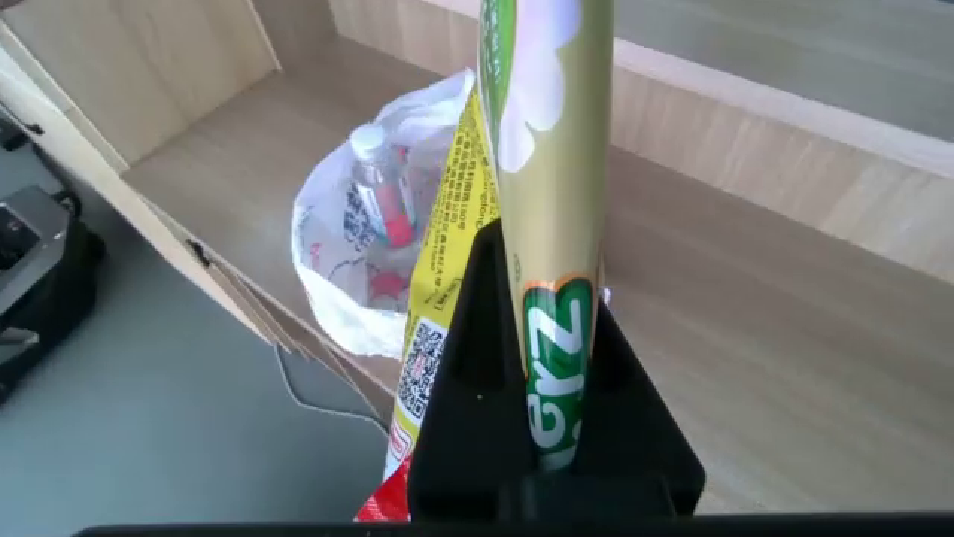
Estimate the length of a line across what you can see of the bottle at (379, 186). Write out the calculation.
Physical size ≈ 5.5 cm
Endpoints: (359, 192), (406, 179)
Apparent size = √((406 - 359)² + (192 - 179)²) = 49 px
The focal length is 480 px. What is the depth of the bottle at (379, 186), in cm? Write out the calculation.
Distance from the camera = focal length · physical size / apparent size = 480 · 5.5 / 49 = 53.9 cm
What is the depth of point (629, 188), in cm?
68.0
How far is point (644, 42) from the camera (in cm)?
41.4
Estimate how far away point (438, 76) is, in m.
0.82
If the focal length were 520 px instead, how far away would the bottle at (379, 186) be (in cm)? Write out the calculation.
Distance from the camera = focal length · physical size / apparent size = 520 · 5.5 / 49 = 58.4 cm
